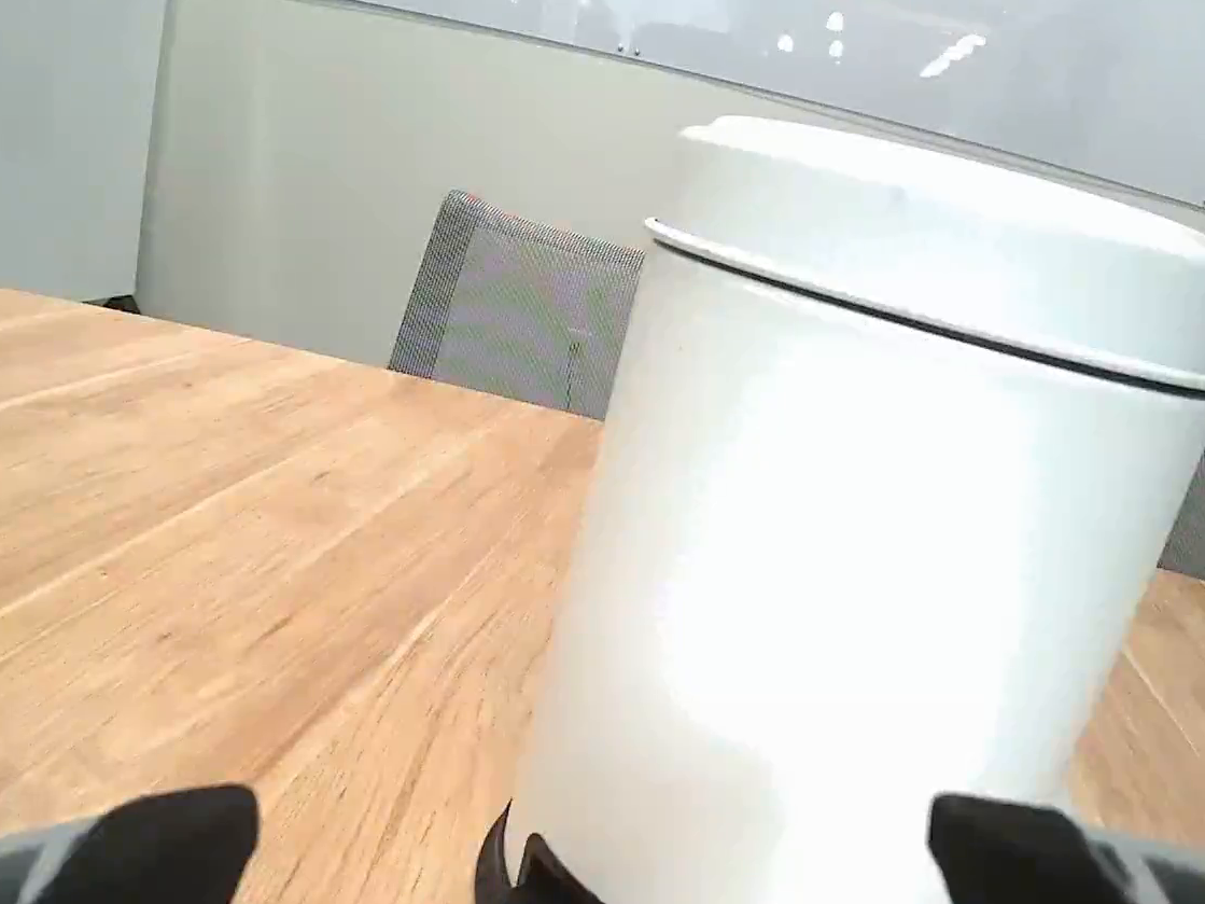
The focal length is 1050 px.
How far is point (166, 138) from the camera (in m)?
2.915
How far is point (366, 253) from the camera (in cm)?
288.7
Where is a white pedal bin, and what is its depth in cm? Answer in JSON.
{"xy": [855, 615], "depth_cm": 25.0}
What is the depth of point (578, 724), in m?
0.306
